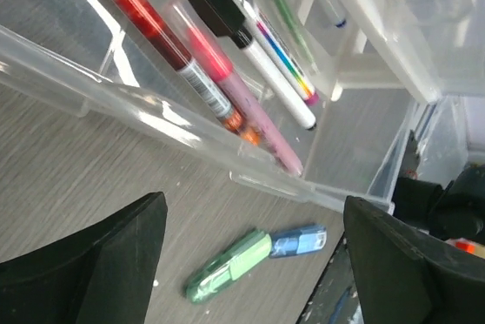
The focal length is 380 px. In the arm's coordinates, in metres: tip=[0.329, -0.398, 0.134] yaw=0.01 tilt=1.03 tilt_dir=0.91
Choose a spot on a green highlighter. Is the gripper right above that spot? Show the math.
Green highlighter: pixel (230, 266)
Spot straight below the gripper: (117, 166)
Offset right in the picture ≈ 0.085 m
Offset up in the picture ≈ -0.088 m
Picture right, in the arm's axes = (cos(yaw), sin(yaw)) = (cos(0.01), sin(0.01)) = (1.000, 0.010)
Picture up, in the arm's axes = (-sin(yaw), cos(yaw)) = (-0.010, 1.000)
Move = offset right × picture right + offset up × picture up = 0.085 × (1.000, 0.010) + (-0.088) × (-0.010, 1.000) = (0.086, -0.087) m
Target = tip + move = (0.329, -0.398) + (0.086, -0.087) = (0.415, -0.485) m
Distance to move = √(0.086² + (-0.087)²) = 0.122 m
Lined up (within 0.02 m)? 0.122 ≥ 0.02, so no
